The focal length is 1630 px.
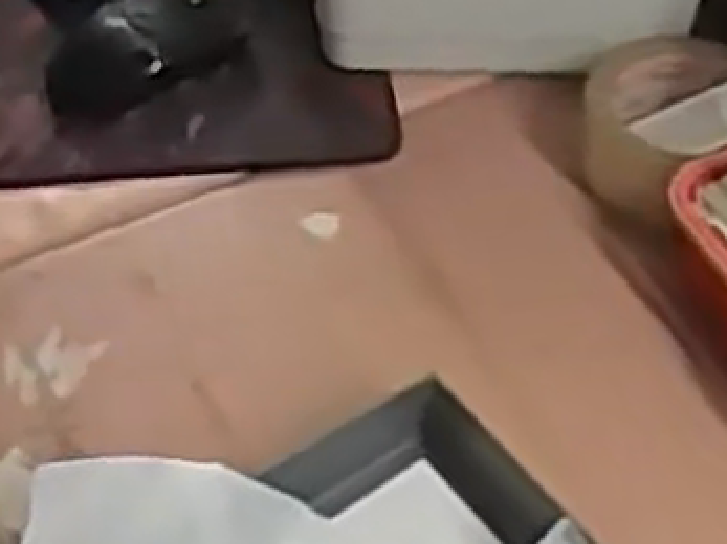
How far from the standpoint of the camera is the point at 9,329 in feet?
2.481

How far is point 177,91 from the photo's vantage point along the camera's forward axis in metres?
0.837

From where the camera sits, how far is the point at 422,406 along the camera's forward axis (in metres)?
0.713

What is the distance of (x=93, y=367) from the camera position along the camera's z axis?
745 millimetres

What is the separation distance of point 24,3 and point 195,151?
14.2 centimetres

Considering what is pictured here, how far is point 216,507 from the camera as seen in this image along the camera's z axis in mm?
625

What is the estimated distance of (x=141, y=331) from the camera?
2.507 ft

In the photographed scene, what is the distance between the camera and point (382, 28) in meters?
0.824

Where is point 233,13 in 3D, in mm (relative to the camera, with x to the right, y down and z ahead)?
(-69, -137, 852)

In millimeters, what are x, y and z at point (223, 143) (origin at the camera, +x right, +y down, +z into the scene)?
(-72, -66, 828)

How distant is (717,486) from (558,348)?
101 millimetres

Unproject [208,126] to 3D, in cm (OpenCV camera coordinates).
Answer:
(-8.0, -7.5, 83.5)

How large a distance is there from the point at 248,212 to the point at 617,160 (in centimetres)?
18.6

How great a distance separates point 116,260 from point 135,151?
62 millimetres

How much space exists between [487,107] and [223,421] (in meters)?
0.232

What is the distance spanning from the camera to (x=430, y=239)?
2.645ft

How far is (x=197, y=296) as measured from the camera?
2.556 ft

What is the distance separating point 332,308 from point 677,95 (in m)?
0.210
